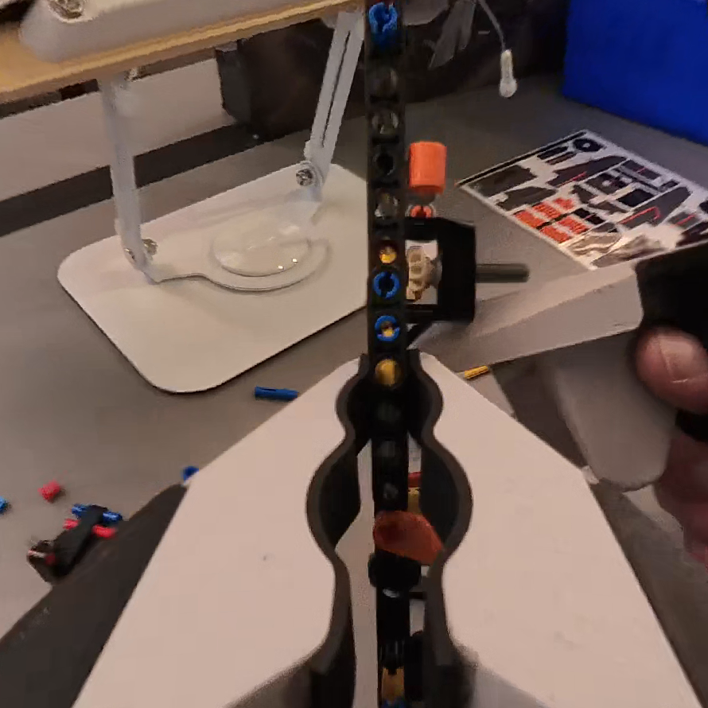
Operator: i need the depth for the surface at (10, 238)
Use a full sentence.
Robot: From the viewpoint of this photo, the surface at (10, 238) is 47.1 cm away.
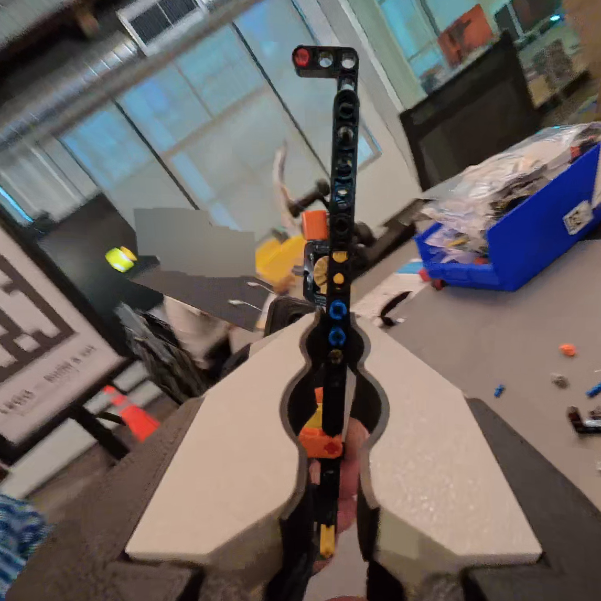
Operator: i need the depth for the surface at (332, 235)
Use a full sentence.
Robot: From the viewpoint of this photo, the surface at (332, 235) is 13.1 cm away.
